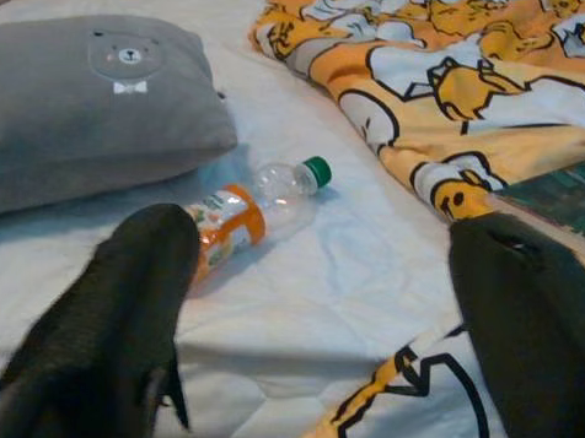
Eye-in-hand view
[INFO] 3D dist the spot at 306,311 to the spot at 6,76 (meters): 0.32
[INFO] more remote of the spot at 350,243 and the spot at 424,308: spot at 350,243
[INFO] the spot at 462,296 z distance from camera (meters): 0.10
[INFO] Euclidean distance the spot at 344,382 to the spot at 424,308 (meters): 0.08
